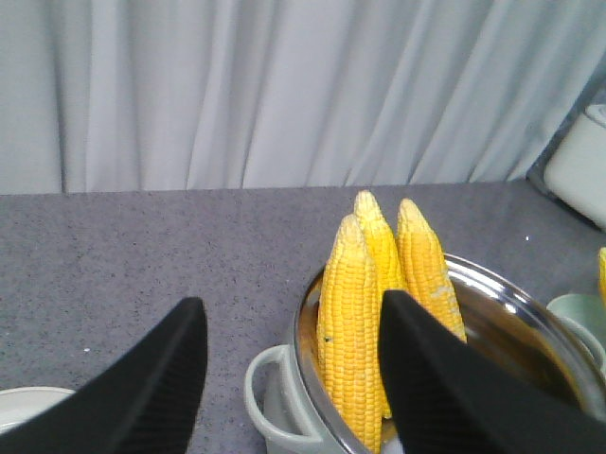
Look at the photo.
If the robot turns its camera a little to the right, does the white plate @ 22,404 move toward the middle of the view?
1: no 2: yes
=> 1
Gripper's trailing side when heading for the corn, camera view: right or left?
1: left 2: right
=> 1
